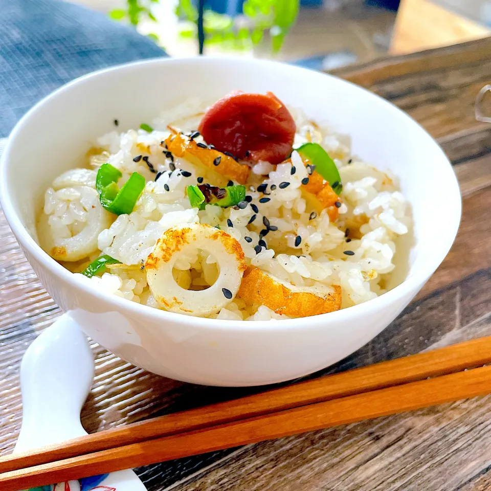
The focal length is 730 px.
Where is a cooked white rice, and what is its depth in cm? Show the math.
Pixel: (281, 210)
Edge pixels: (43, 207), (406, 233)
Size in pixels = √((406 − 43)² + (233 − 207)²) = 364 px
True size ≈ 10.0 cm
Distance = focal length × true size / size in pixels = 730 × 10.0 / 364 = 20.1 cm
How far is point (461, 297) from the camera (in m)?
0.221
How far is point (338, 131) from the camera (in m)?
0.244
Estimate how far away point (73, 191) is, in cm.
20.2
